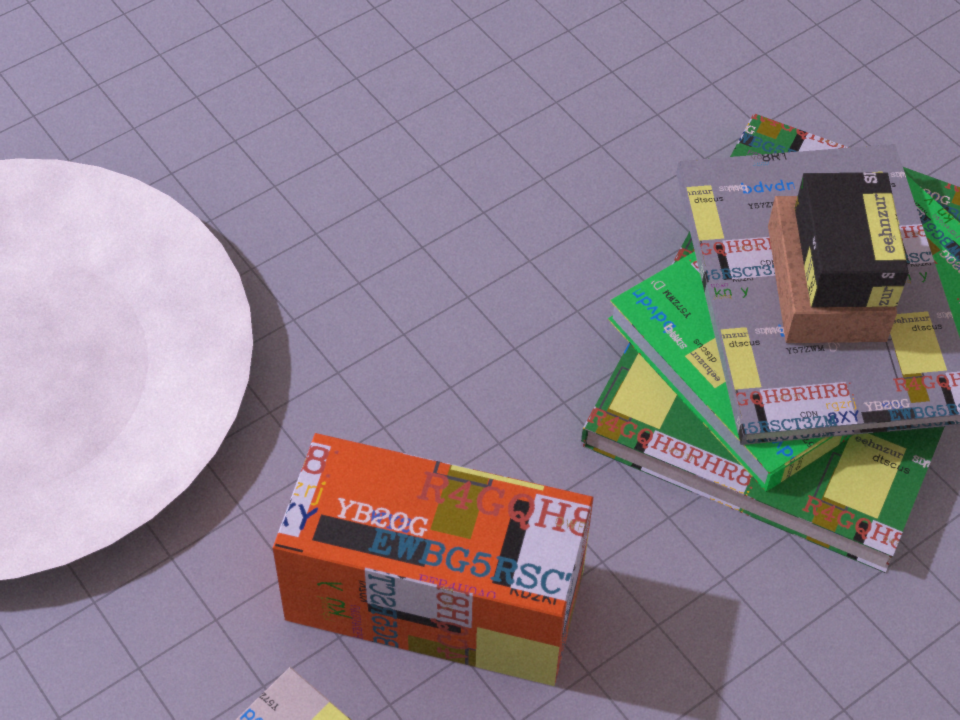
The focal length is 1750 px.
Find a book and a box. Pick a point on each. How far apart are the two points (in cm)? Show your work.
Book: at (815, 373), depth ≈ 85.6 cm
Box: at (432, 557), depth ≈ 76.3 cm
Gap in the image plane ≈ 20.1 cm
Depth gap = 85.6 - 76.3 = 9.3 cm
Total distance = √(gap in the image plane² + depth gap²) = √(20.1² + 9.3²) = 22.1 cm
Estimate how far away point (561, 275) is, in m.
0.944
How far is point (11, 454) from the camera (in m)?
0.869
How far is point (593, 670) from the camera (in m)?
0.813
